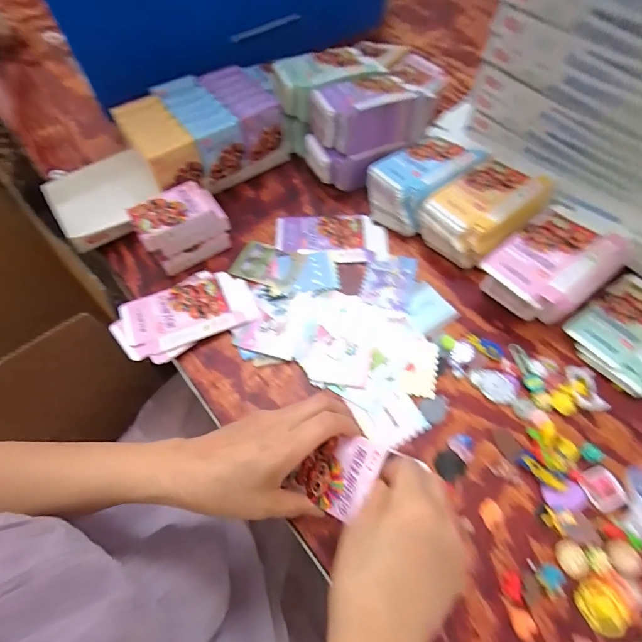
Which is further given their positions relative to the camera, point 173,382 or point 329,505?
point 173,382

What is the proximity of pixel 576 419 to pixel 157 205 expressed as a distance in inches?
20.74

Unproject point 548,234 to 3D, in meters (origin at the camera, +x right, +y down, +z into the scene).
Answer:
(0.260, -0.099, 0.431)

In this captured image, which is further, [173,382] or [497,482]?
[173,382]

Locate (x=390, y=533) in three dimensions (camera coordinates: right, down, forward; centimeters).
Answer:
(4.2, 12.8, 22.6)

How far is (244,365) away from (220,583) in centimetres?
20.7

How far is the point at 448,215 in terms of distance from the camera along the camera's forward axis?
1.524 ft

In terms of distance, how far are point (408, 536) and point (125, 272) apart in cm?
45.5

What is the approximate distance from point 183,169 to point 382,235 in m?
0.28

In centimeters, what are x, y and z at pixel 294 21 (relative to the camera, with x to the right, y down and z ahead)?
(-4.9, -55.3, 69.2)

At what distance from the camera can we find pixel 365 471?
302mm

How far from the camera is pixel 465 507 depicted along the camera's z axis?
346 mm

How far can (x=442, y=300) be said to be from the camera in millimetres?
466

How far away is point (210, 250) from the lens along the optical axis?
19.78 inches

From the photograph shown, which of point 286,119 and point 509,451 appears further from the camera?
point 286,119

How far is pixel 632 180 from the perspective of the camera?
0.46 meters

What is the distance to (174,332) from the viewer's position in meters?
0.44

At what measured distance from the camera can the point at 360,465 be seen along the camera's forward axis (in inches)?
12.02

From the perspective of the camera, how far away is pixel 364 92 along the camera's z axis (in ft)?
1.66

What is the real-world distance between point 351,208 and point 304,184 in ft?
0.27

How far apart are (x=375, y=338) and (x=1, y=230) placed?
0.57 meters

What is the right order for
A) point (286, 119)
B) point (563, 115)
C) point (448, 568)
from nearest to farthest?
1. point (448, 568)
2. point (563, 115)
3. point (286, 119)

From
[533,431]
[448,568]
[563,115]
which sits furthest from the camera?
[563,115]
